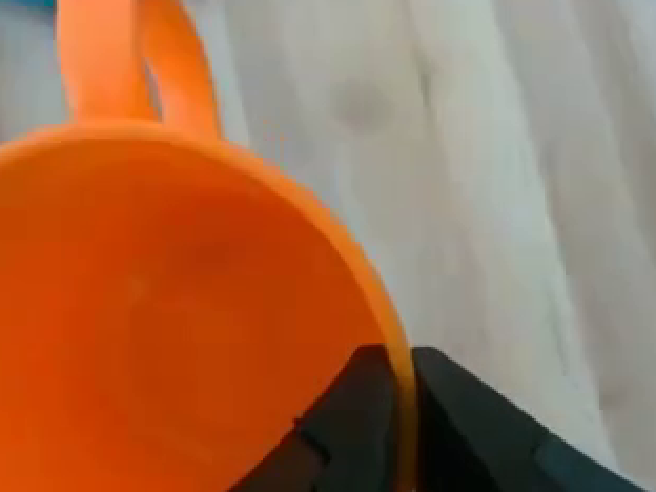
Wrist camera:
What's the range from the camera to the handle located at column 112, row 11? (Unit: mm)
around 111mm
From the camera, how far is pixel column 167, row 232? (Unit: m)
around 0.135m
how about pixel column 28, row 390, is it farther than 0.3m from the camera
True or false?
false
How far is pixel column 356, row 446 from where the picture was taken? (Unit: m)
around 0.071m
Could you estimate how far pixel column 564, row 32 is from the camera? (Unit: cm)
around 34.9cm
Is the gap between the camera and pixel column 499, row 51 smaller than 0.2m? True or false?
false
